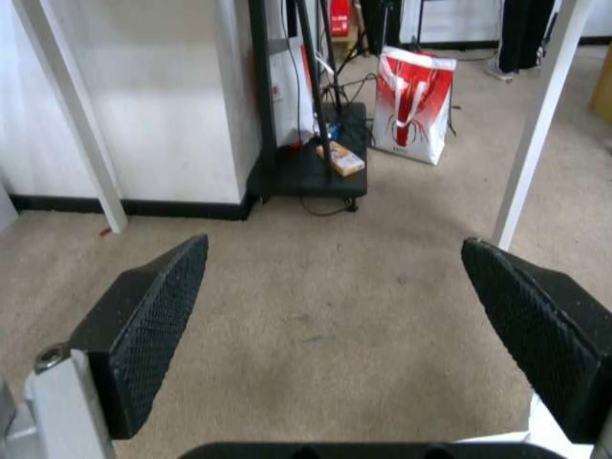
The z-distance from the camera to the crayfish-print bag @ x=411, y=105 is 117.9 centimeters.
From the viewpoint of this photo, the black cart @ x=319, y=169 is 110.5 centimeters away.
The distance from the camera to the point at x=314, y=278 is 85.8 centimeters.
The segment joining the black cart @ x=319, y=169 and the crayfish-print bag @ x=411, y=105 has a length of 41.5 centimeters.
